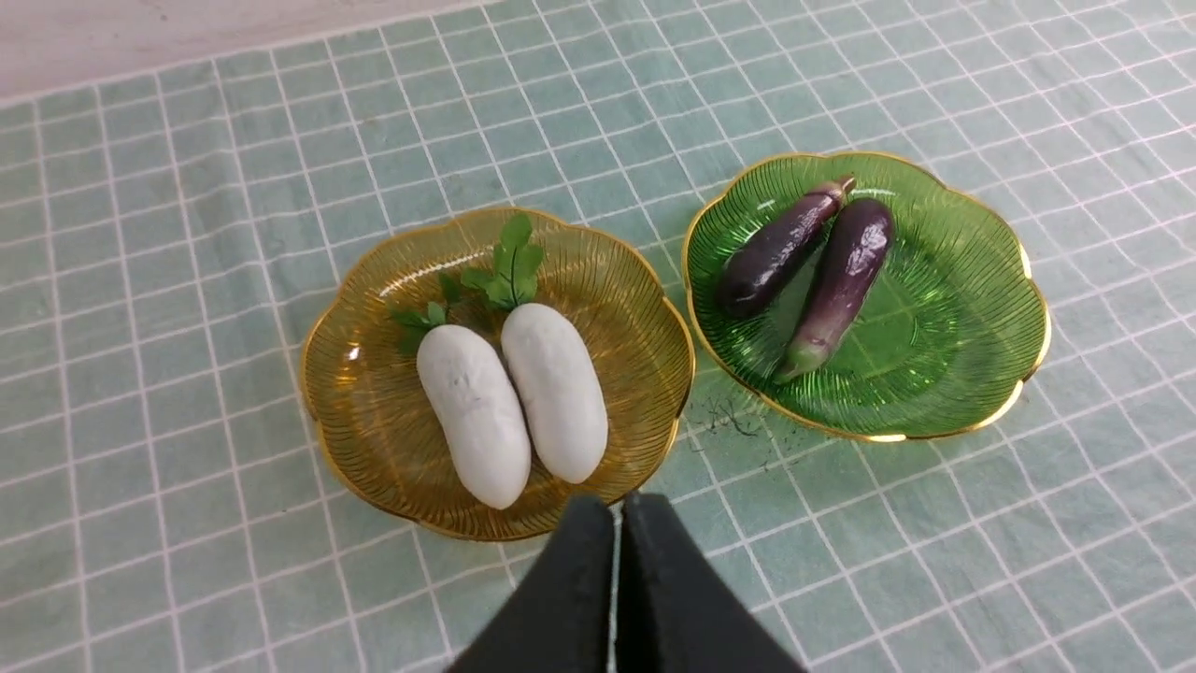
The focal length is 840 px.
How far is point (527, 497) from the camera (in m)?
0.527
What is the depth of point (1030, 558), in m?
0.524
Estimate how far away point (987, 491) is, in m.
0.546
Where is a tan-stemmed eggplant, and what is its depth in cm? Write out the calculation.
Pixel: (761, 267)
Endpoints: (768, 223), (806, 261)
Size in pixels = √((806 − 768)² + (261 − 223)²) = 54 px
Physical size ≈ 3.8 cm
Depth = focal length × physical size / size in pixels = 840 × 3.8 / 54 = 59.1 cm
